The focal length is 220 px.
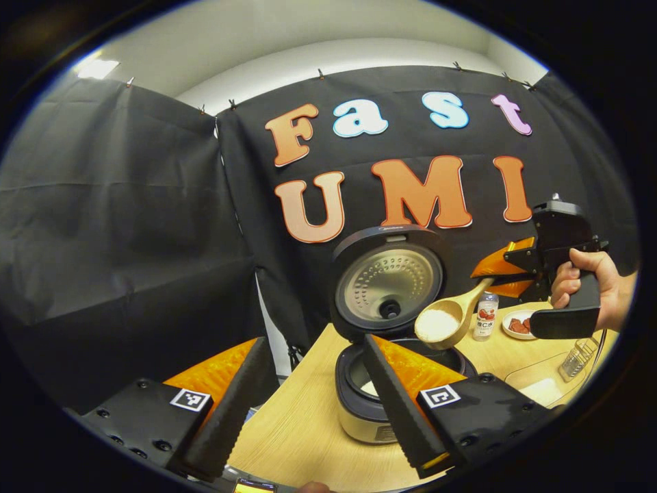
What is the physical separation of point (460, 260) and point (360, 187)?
498 millimetres

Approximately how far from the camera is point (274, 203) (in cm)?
98.7

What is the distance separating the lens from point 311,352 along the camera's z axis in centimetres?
63.6

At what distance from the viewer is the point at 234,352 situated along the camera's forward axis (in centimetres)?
11.4

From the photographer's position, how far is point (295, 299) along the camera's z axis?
3.553 feet

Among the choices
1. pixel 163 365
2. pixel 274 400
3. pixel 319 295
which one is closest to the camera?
pixel 274 400

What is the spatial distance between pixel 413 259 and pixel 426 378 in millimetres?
283

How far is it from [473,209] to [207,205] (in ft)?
3.52

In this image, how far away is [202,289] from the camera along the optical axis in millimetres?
719

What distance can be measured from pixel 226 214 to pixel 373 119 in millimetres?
815

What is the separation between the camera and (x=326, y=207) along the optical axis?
34.37 inches

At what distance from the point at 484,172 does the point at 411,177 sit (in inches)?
11.75

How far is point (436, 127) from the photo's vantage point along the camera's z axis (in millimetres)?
659

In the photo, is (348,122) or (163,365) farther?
(348,122)

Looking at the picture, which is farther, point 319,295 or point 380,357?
point 319,295

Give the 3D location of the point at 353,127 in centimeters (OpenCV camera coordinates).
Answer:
(11.4, -55.4, 77.8)

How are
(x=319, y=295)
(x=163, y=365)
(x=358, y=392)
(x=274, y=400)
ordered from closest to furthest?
(x=358, y=392) < (x=274, y=400) < (x=163, y=365) < (x=319, y=295)

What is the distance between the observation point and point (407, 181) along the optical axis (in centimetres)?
73.7

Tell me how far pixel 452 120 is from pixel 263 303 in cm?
131.5

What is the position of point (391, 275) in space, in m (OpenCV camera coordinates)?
(0.112, 0.057, 0.370)

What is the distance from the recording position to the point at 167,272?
1.943 feet

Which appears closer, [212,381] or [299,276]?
[212,381]

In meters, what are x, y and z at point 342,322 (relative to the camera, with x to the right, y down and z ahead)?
(0.028, 0.160, 0.385)
